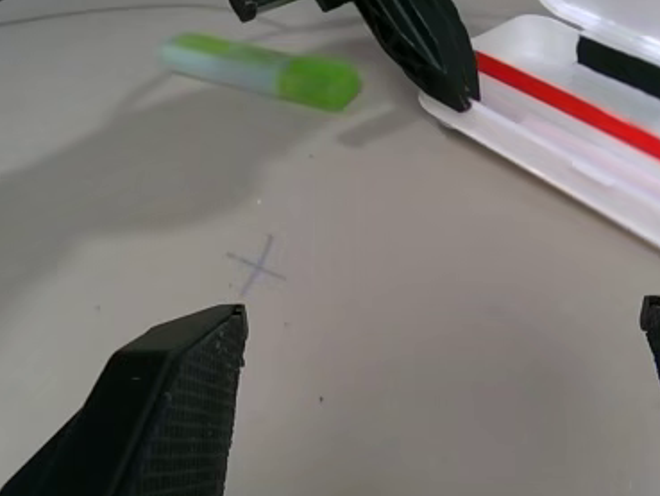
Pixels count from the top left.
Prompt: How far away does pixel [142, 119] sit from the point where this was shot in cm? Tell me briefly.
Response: The camera is separated from pixel [142, 119] by 34.2 centimeters.

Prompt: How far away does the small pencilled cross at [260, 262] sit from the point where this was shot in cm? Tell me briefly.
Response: The camera is separated from the small pencilled cross at [260, 262] by 26.3 centimeters.

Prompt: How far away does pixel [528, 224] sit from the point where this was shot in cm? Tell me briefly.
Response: The camera is separated from pixel [528, 224] by 26.1 centimeters.

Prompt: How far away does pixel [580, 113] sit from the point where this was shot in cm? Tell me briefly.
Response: The camera is separated from pixel [580, 113] by 30.1 centimeters.

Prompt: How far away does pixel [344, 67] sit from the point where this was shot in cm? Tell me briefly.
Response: The camera is separated from pixel [344, 67] by 34.8 centimeters.

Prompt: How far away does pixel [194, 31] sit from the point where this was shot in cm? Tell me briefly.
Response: The camera is separated from pixel [194, 31] by 39.3 centimeters.

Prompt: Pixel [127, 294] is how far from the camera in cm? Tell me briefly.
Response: The camera is separated from pixel [127, 294] by 25.7 centimeters.

